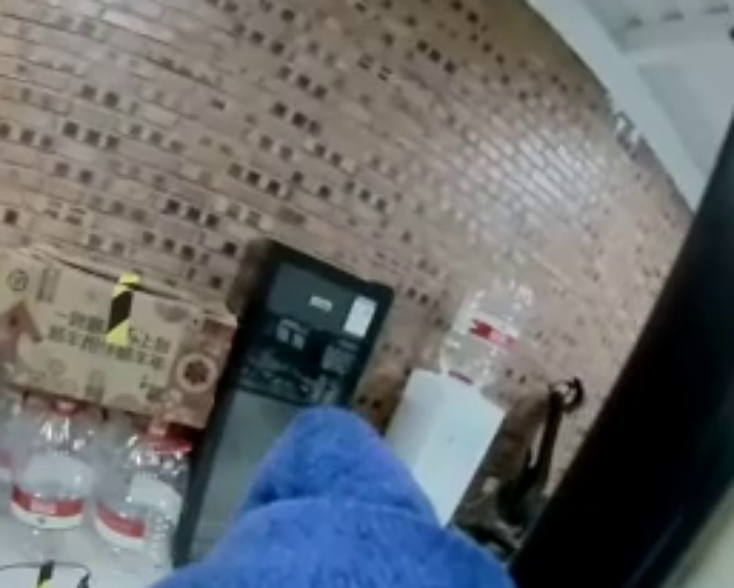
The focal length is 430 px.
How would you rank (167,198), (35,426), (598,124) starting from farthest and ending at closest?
(598,124), (167,198), (35,426)

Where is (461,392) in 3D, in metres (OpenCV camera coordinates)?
(0.339, 0.340, 1.516)

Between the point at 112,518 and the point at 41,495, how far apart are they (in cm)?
19.7

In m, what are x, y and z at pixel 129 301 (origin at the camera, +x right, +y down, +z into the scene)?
(-0.565, -0.011, 1.012)

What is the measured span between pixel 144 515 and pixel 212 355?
1.559ft

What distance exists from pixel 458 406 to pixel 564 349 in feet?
3.322

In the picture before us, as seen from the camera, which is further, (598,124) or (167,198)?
(598,124)

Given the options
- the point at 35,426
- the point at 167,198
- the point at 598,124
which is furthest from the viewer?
the point at 598,124

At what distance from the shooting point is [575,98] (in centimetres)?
198.8

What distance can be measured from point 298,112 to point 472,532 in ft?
6.691

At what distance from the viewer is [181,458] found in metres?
1.078

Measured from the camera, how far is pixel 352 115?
1.599 meters

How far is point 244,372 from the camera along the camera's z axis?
1129 millimetres

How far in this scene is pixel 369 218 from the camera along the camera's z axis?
5.490 ft

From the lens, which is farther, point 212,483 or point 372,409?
point 372,409

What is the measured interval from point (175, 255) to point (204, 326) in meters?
0.444

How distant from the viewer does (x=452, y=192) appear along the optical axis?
1796 millimetres

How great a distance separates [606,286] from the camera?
7.428 feet

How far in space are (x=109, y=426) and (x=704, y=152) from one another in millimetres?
3097

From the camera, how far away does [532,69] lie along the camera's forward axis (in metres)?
1.871

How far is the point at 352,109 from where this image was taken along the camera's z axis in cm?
159.7

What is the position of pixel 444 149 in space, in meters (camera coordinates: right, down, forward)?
(0.289, -0.567, 1.757)

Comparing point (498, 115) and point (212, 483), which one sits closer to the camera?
point (212, 483)
